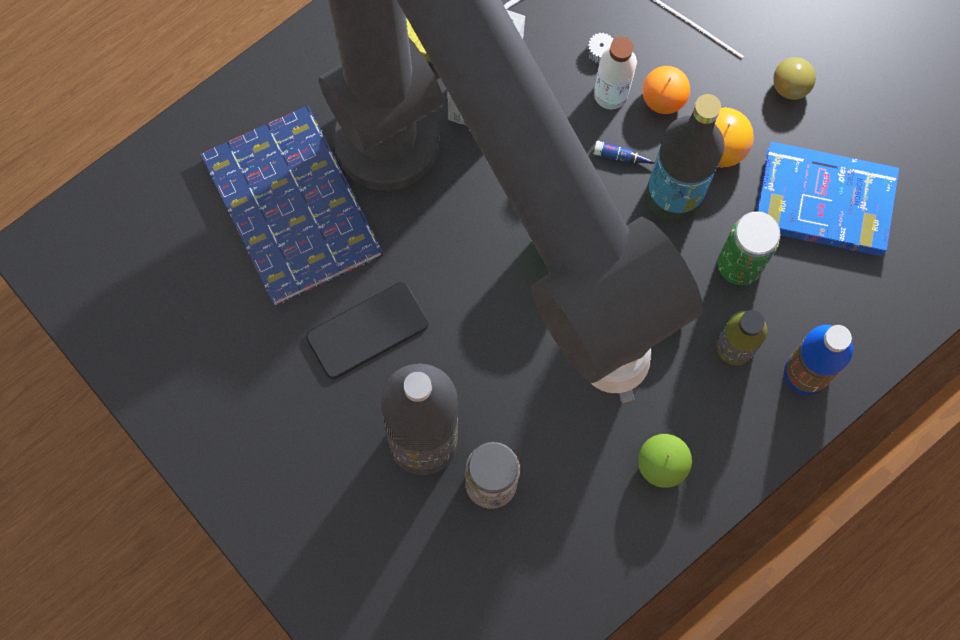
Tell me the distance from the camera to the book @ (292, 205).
Approximately 207cm.

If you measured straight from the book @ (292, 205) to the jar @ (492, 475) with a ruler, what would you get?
Approximately 47cm.

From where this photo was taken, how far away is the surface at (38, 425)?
Approximately 271cm.

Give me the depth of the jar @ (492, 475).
Approximately 187cm.

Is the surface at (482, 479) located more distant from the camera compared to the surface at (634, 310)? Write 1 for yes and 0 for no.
1

